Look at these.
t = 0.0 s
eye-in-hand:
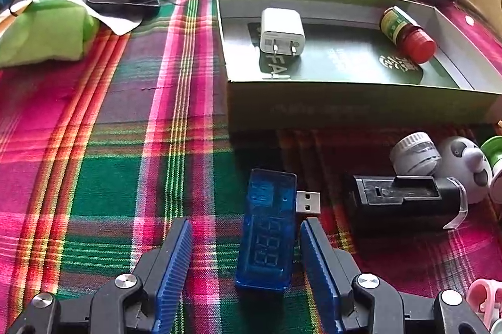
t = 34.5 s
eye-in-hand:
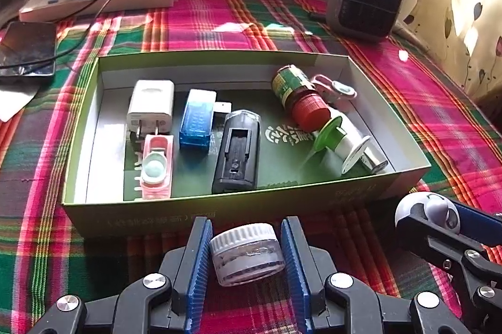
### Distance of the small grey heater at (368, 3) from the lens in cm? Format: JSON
{"estimate_cm": 36.8}

